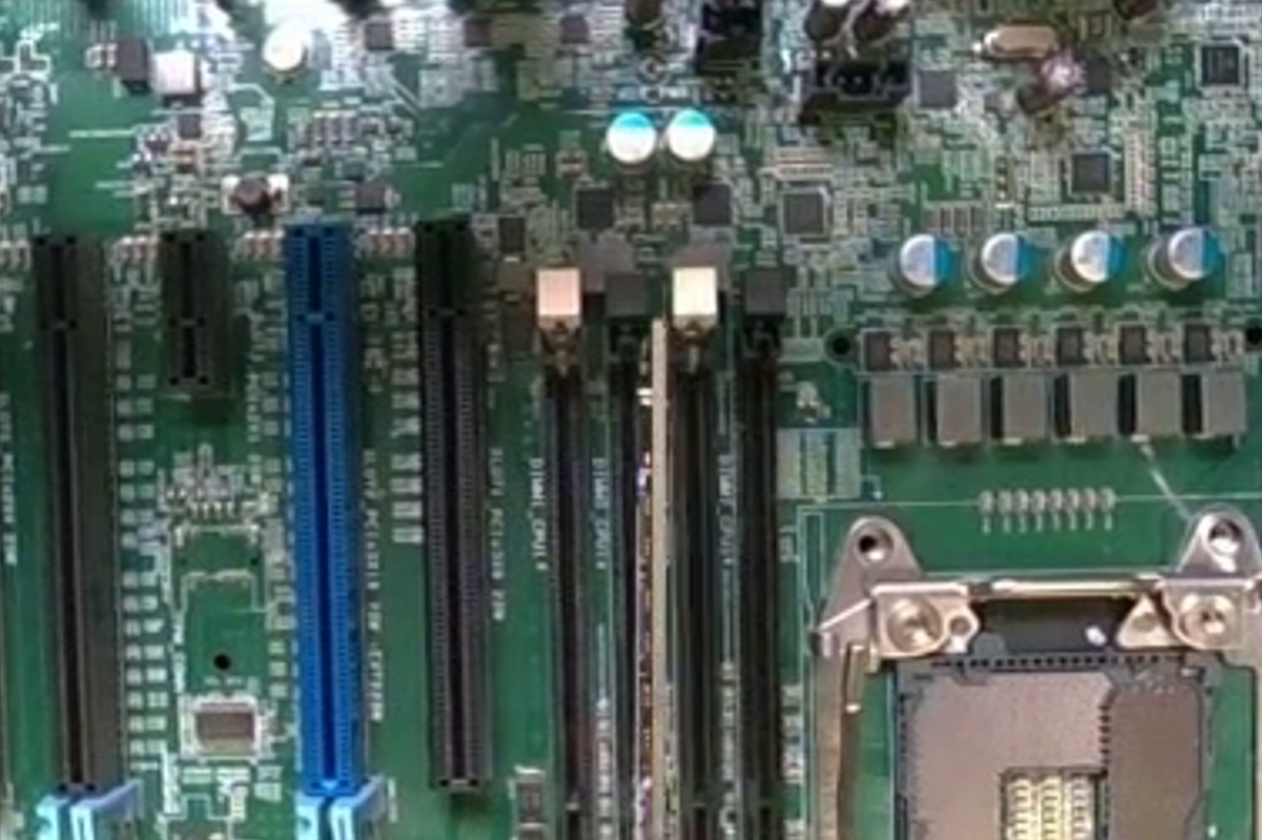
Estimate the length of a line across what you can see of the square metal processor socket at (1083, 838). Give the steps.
True size ≈ 4.9 cm
Endpoints: (905, 838), (1206, 838)
Size in the image = 1206 − 905 = 301 px
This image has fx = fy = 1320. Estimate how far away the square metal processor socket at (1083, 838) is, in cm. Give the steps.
Distance from the camera = focal length × true size ÷ size in the image = 1320 × 4.9 ÷ 301 = 21.5 cm
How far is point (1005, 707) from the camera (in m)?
0.21
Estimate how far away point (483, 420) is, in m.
0.21
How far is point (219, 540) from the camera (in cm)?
21.8
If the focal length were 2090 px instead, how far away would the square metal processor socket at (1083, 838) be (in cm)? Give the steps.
Distance from the camera = focal length × true size ÷ size in the image = 2090 × 4.9 ÷ 301 = 34.0 cm
